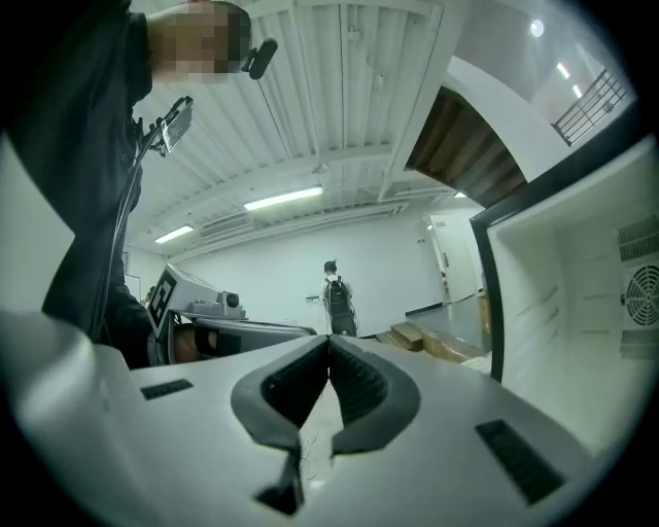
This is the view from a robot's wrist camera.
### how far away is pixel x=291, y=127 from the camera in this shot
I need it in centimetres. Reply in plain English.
The range from the camera to pixel x=291, y=127 is 141.7 cm.

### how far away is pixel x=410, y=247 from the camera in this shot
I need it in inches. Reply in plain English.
Looking through the camera, pixel x=410, y=247 is about 125.9 in away.

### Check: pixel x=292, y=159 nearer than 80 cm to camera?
no

